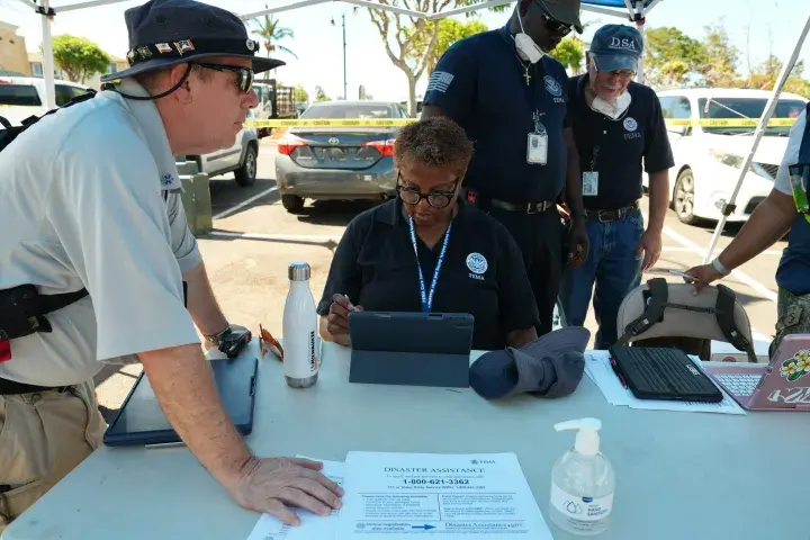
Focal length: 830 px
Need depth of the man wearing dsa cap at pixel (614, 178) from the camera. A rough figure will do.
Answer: 9 feet
